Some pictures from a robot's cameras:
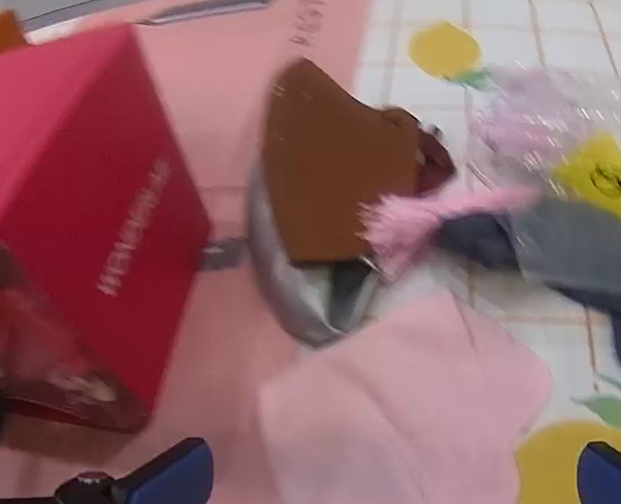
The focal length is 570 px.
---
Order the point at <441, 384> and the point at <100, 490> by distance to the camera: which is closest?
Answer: point at <100, 490>
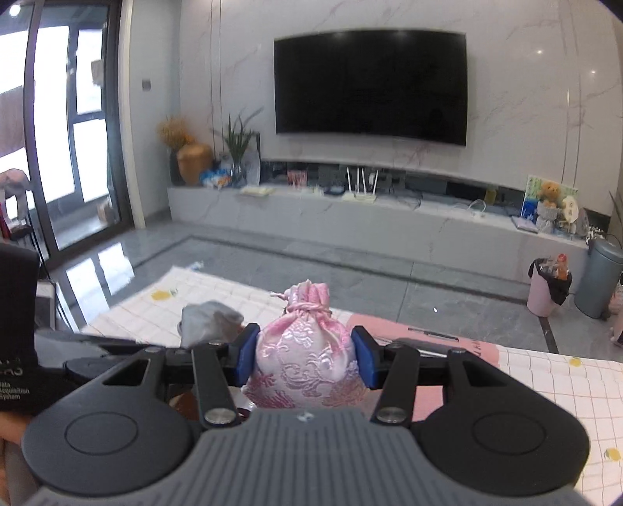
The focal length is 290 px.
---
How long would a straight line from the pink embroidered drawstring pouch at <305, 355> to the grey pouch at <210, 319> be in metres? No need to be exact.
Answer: 0.12
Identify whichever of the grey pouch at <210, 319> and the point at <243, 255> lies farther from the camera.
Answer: point at <243, 255>
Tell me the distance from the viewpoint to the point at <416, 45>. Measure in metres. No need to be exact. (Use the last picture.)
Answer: 1.17
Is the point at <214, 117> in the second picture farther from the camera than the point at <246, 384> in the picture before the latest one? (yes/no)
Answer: Yes.
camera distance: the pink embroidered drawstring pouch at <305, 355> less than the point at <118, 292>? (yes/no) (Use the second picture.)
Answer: Yes.
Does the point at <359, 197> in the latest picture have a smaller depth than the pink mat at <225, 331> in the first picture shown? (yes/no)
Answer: No.
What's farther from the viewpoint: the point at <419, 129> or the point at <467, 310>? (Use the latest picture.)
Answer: point at <419, 129>
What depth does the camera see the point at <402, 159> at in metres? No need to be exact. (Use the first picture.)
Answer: 0.27
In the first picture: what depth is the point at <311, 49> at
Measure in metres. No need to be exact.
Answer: 0.36
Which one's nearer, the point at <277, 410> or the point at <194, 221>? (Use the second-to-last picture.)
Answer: point at <277, 410>
